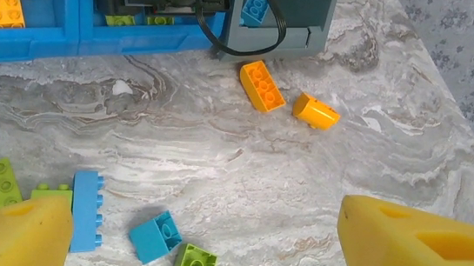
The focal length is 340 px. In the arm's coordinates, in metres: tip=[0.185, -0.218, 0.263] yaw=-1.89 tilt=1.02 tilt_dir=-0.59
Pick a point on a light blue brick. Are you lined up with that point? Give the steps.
Light blue brick: at (256, 7)
Where the gripper would land if lowered vertically: (91, 257)
Error right in the picture ~ 0.168 m
Error up in the picture ~ 0.310 m
Picture right, in the arm's axes = (cos(yaw), sin(yaw)) = (cos(-1.89), sin(-1.89)) = (-0.314, -0.949)
Picture up, in the arm's axes = (-sin(yaw), cos(yaw)) = (0.949, -0.314)
Move = error right * picture right + error up * picture up = 0.168 * (-0.314, -0.949) + 0.310 * (0.949, -0.314) = (0.241, -0.257) m
New position = tip + move = (0.185, -0.218) + (0.241, -0.257) = (0.426, -0.475) m
Distance to move = sqrt(0.241**2 + (-0.257)**2) = 0.352 m
Lined up (within 0.02 m)? 0.352 >= 0.02, so no
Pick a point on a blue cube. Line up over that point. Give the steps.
Blue cube: at (154, 236)
Where the gripper would land if lowered vertically: (91, 257)
Error right in the picture ~ 0.047 m
Error up in the picture ~ 0.017 m
Picture right, in the arm's axes = (cos(yaw), sin(yaw)) = (cos(-1.89), sin(-1.89)) = (-0.314, -0.949)
Picture up, in the arm's axes = (-sin(yaw), cos(yaw)) = (0.949, -0.314)
Move = error right * picture right + error up * picture up = 0.047 * (-0.314, -0.949) + 0.017 * (0.949, -0.314) = (0.001, -0.050) m
New position = tip + move = (0.185, -0.218) + (0.001, -0.050) = (0.186, -0.268) m
Distance to move = sqrt(0.001**2 + (-0.050)**2) = 0.050 m
Lined up before moving (within 0.02 m)? 0.050 >= 0.02, so no
